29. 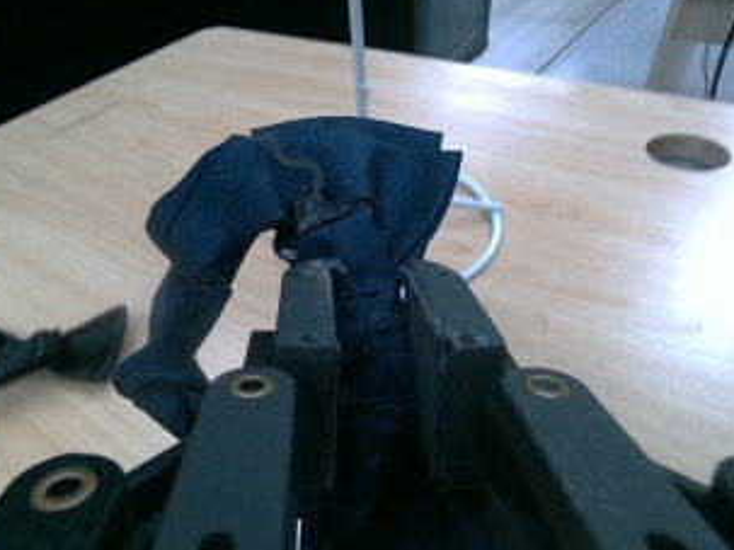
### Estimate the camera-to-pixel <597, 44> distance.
Approximately 214.9 centimetres.

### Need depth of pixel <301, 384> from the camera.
Approximately 7.5 centimetres.

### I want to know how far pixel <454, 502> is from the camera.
Approximately 8.3 centimetres.

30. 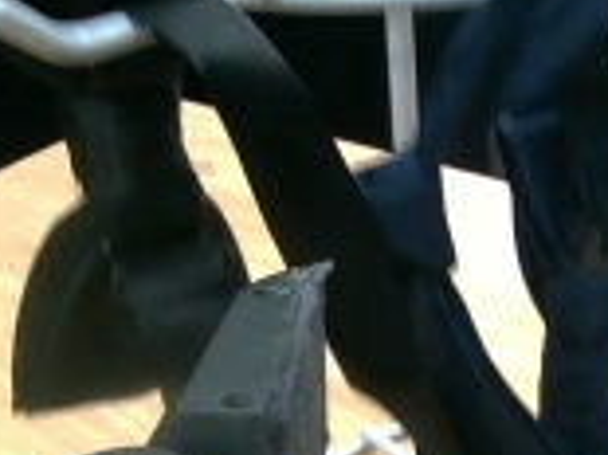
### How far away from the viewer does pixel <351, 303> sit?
Approximately 13.4 centimetres.

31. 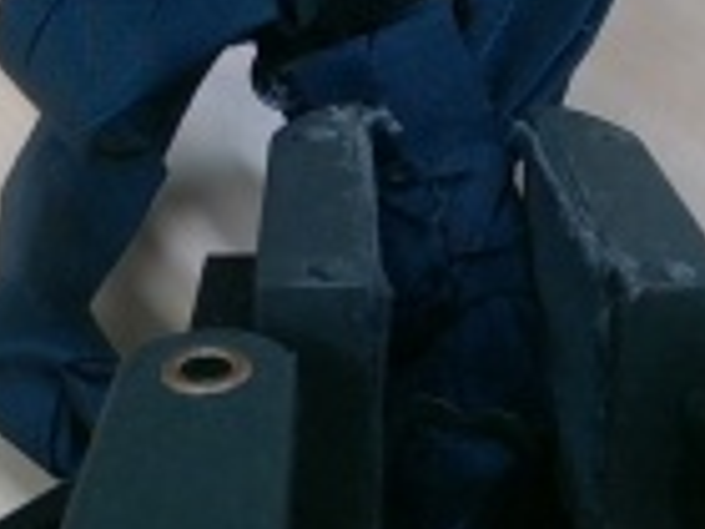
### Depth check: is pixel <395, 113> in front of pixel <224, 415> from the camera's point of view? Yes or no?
No.

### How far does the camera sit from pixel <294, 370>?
Approximately 7.1 centimetres.

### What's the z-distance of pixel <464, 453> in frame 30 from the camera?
Approximately 14.2 centimetres.

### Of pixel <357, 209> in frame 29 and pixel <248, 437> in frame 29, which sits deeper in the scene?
Pixel <357, 209> in frame 29.

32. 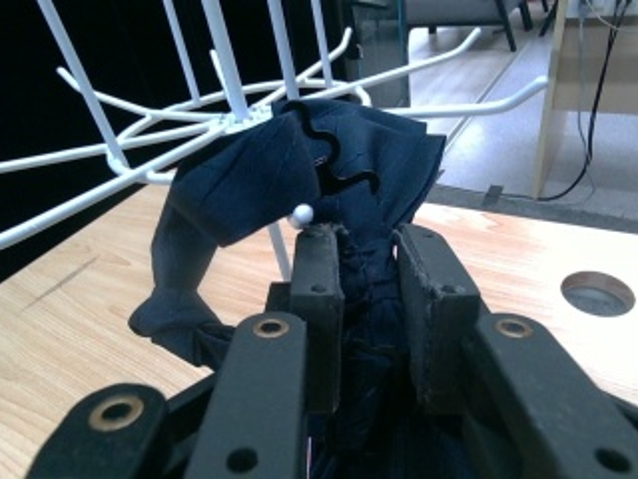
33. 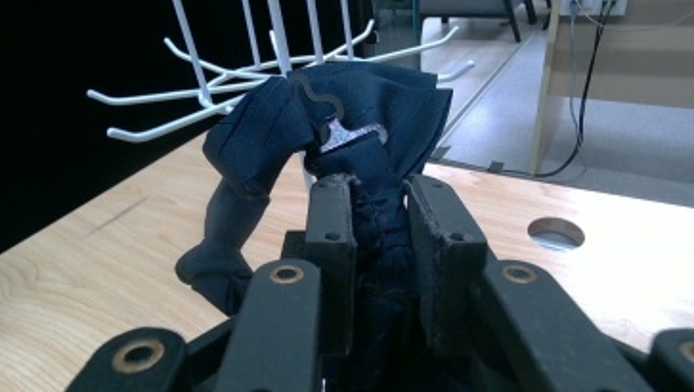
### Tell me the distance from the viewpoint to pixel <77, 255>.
Approximately 46.2 centimetres.

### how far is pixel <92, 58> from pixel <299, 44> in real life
Approximately 61.3 centimetres.

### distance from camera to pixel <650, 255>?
Approximately 35.9 centimetres.

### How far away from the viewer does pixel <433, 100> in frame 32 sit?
Approximately 236.4 centimetres.

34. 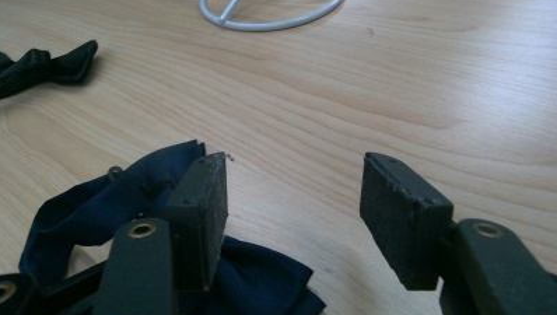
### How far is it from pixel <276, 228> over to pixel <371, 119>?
Approximately 8.5 centimetres.

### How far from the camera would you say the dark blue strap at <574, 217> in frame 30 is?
Approximately 14.2 centimetres.

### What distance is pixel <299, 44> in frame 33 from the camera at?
Approximately 138.6 centimetres.

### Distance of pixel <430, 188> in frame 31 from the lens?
Approximately 9.4 centimetres.

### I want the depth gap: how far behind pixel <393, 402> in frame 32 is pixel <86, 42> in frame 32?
Approximately 101.5 centimetres.

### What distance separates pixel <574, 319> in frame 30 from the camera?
Approximately 14.9 centimetres.

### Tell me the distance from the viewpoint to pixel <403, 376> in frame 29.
Approximately 9.3 centimetres.

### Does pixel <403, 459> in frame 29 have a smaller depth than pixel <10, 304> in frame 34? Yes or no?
No.

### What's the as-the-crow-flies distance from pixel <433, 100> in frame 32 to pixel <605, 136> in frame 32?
Approximately 89.7 centimetres.

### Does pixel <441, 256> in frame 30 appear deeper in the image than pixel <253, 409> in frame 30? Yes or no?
Yes.

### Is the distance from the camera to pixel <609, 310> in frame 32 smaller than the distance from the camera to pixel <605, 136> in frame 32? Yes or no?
Yes.

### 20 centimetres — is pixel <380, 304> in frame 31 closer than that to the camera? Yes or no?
Yes.

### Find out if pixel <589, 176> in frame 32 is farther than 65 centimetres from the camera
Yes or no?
Yes.

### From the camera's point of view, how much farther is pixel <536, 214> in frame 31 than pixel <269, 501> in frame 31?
Approximately 3.2 centimetres.

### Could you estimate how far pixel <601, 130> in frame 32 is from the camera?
Approximately 178.3 centimetres.

